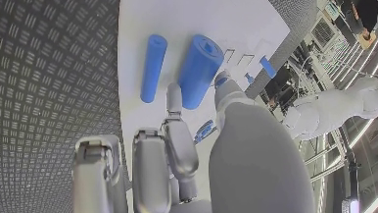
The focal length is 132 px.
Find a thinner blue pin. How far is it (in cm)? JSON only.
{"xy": [154, 68], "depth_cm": 9.4}
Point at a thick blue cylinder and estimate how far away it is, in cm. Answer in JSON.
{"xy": [200, 70], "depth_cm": 11.5}
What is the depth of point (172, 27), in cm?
9.7
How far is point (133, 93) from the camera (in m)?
0.121
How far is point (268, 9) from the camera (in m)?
0.154
